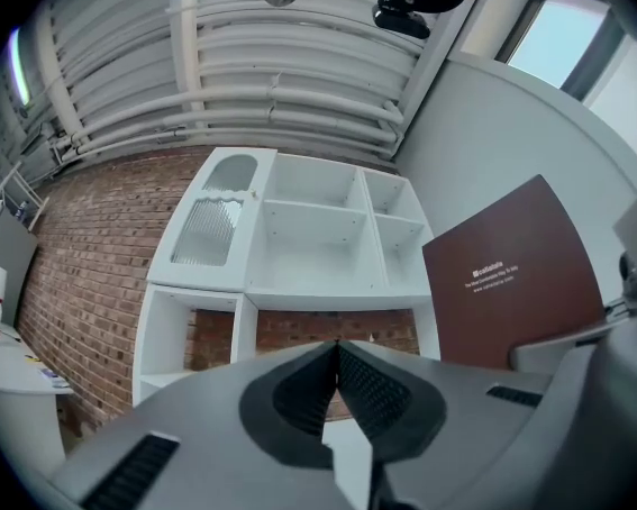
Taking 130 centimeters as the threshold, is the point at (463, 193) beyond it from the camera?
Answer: no
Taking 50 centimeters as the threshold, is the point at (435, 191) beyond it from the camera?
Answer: yes
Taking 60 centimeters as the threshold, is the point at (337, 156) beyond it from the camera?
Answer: yes
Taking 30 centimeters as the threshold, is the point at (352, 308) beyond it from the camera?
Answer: yes
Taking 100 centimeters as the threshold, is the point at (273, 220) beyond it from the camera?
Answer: no
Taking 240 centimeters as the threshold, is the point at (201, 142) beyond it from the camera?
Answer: no
